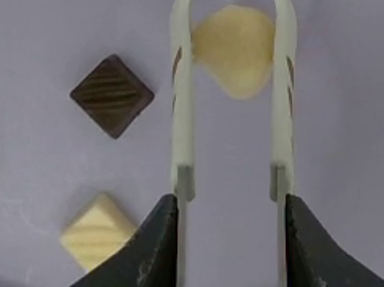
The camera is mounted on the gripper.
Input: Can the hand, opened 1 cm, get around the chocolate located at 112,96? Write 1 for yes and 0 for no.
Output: 0
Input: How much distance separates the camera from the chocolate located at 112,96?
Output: ~26.3 cm
